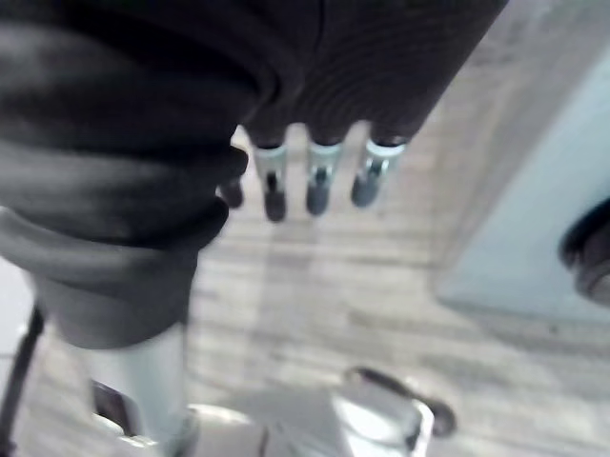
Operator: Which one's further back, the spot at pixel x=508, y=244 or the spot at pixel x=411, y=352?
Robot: I think the spot at pixel x=411, y=352.
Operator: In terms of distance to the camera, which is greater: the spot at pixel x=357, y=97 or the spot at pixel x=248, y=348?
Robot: I think the spot at pixel x=248, y=348.
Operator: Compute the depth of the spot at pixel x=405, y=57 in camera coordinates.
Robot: 0.075 meters.
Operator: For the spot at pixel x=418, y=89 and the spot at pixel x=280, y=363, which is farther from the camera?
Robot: The spot at pixel x=280, y=363 lies farther out.
